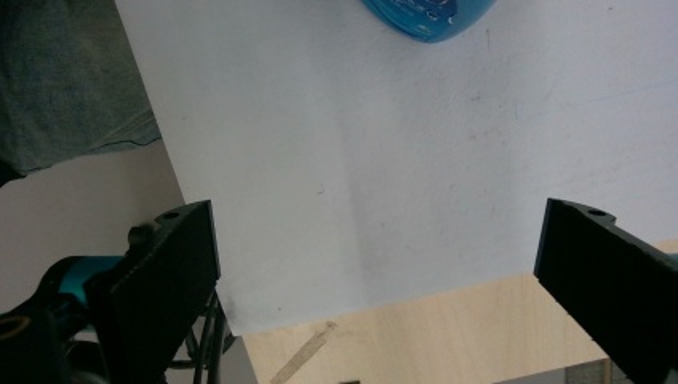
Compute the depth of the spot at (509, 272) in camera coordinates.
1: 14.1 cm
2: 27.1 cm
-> 2
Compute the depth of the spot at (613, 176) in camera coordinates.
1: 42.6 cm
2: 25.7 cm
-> 2
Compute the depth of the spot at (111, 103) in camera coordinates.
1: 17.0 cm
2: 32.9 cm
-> 2
